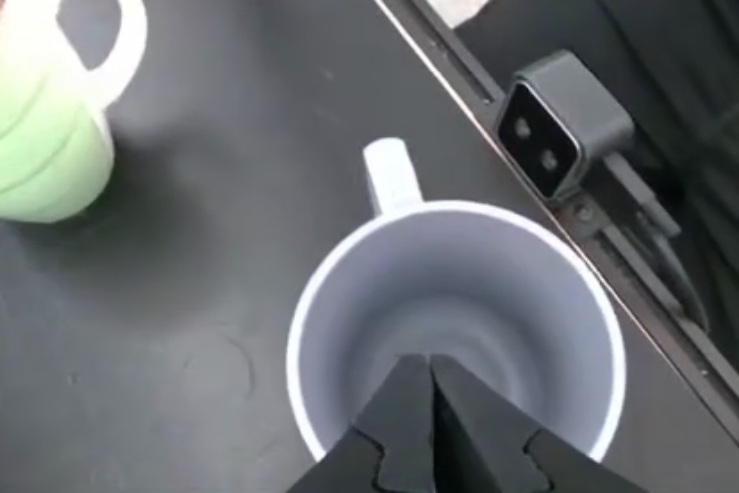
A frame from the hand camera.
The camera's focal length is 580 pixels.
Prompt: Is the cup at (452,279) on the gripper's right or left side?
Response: Right

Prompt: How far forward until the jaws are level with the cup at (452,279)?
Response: 96 millimeters

